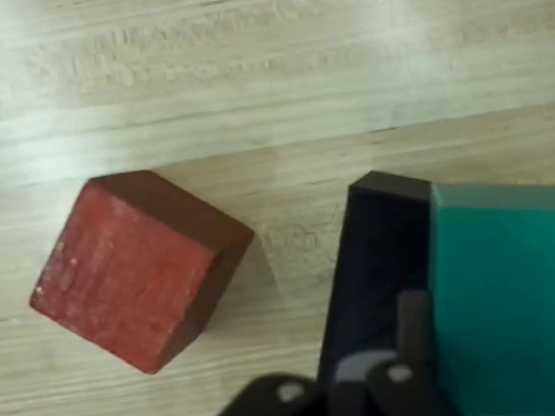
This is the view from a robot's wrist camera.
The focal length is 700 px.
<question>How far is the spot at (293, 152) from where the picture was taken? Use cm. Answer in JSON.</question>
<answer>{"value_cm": 28.1}</answer>
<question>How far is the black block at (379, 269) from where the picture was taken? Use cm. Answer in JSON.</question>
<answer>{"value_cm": 20.1}</answer>
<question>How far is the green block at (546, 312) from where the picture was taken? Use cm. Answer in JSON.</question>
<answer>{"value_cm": 13.7}</answer>
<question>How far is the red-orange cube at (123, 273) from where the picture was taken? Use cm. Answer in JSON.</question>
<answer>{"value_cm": 24.7}</answer>
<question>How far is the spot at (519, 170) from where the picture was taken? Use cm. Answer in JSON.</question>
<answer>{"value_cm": 25.9}</answer>
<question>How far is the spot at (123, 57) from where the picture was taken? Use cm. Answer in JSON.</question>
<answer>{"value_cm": 29.4}</answer>
